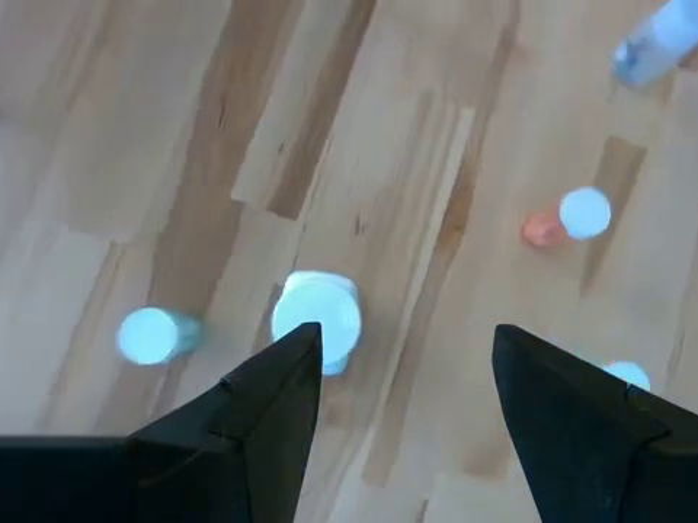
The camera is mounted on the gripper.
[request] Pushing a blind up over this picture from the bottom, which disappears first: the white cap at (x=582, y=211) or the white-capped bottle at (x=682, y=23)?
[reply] the white cap
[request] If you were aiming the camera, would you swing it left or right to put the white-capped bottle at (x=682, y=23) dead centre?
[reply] right
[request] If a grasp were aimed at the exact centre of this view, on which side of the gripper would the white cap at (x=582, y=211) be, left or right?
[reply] right
